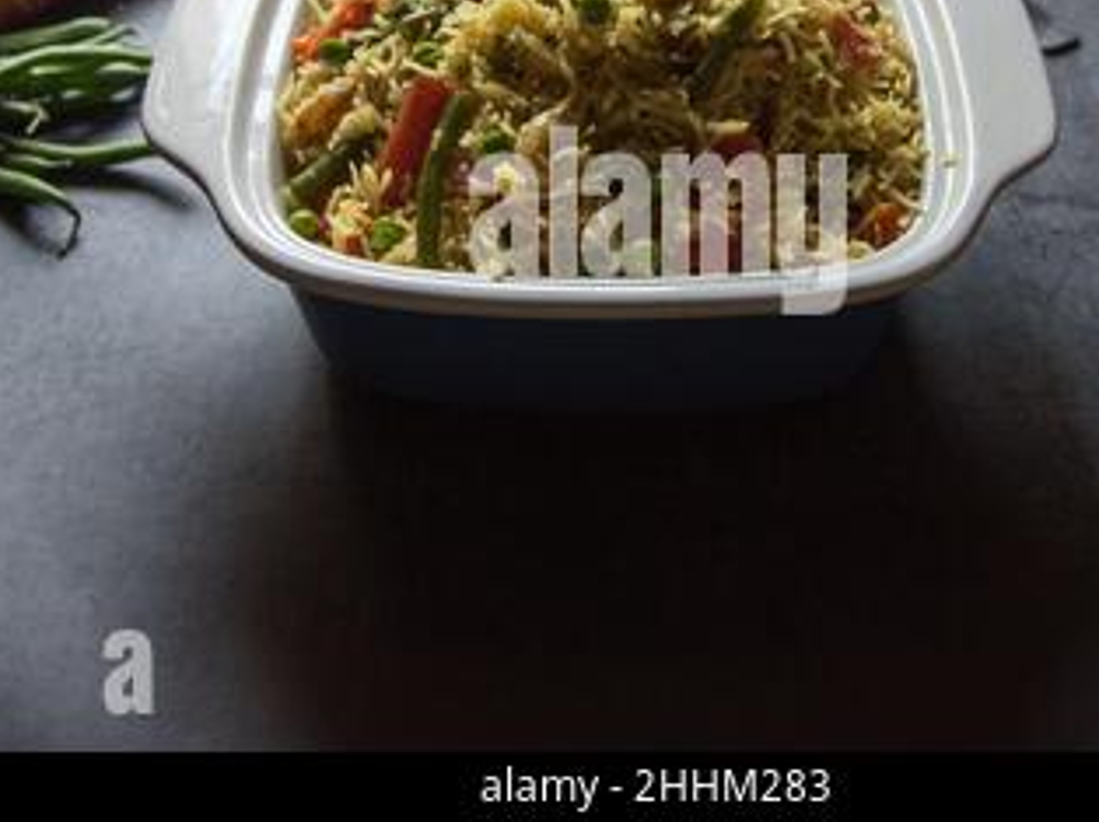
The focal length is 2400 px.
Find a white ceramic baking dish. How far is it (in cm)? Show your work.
Location: (586, 313)
Edges: (152, 138), (1041, 152)
Apparent span = sqrt((1041 - 152)^2 + (152 - 138)^2) = 889 px
True span: about 24.7 cm
Depth = focal length * true span / apparent span = 2400 * 24.7 / 889 = 66.7 cm
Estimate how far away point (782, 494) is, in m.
0.680
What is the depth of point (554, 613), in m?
0.652
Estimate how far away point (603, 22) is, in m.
0.679
